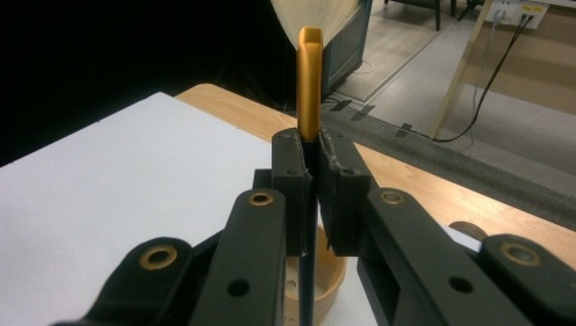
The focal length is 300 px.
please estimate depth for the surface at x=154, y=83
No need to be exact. 111 centimeters
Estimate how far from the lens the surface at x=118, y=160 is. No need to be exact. 42 centimeters
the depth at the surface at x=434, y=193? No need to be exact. 40 centimeters
